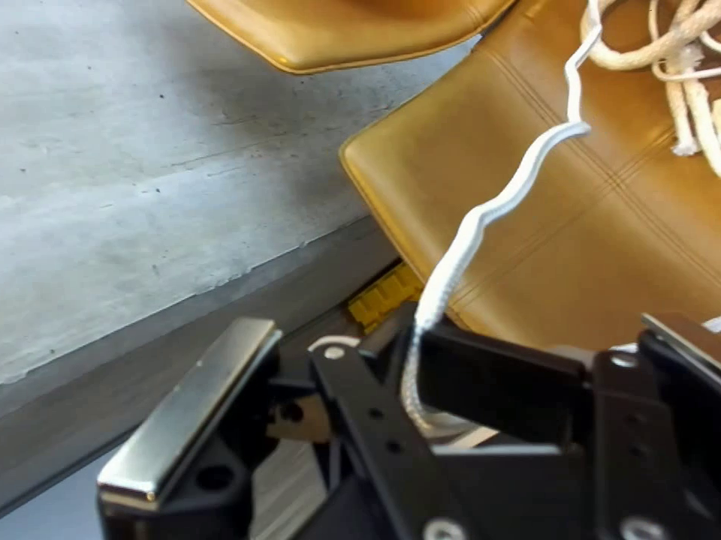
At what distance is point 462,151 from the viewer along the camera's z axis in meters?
0.557

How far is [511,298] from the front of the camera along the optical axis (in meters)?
0.508

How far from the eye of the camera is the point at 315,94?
33.50 inches

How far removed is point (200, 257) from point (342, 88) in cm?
43.9

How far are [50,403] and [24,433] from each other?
5.6cm

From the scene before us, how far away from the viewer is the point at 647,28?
572mm

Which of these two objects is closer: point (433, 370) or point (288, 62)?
point (433, 370)

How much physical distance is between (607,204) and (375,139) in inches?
10.61

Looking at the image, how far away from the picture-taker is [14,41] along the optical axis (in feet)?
1.963

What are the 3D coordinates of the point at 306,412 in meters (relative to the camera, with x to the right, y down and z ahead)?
(-0.012, 0.032, 0.123)

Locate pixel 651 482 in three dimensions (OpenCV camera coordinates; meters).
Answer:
(0.040, 0.030, 0.080)

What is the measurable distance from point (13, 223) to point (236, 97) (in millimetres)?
356

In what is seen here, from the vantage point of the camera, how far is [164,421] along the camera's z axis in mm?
100

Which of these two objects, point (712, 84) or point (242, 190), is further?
point (242, 190)

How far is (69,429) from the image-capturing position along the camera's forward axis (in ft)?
2.005

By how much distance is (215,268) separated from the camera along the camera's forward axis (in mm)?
599

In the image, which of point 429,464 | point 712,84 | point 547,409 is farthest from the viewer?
point 712,84

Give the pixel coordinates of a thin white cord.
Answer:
(470, 228)
